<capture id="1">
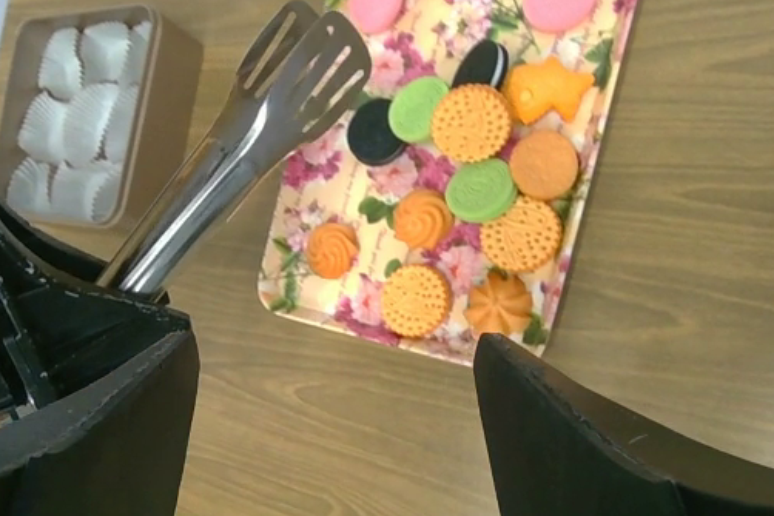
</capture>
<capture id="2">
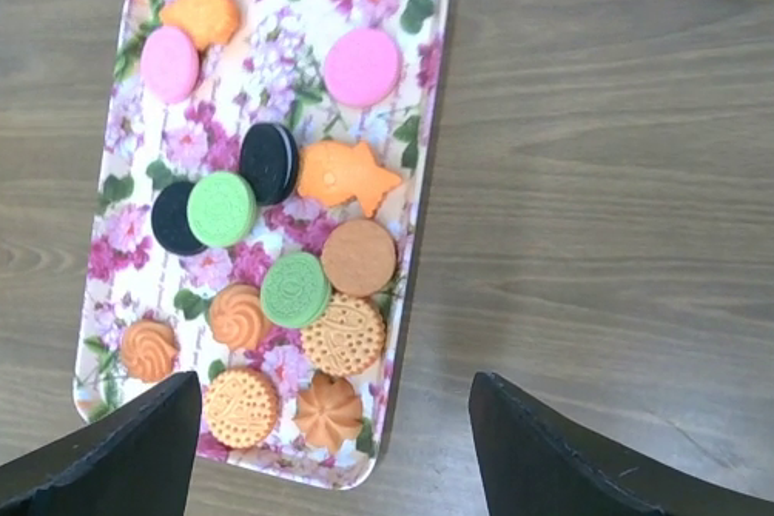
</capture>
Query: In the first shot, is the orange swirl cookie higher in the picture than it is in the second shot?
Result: yes
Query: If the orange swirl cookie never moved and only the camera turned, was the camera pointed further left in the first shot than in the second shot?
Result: yes
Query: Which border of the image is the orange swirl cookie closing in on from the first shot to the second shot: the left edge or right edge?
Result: left edge
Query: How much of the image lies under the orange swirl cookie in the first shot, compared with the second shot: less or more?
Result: more
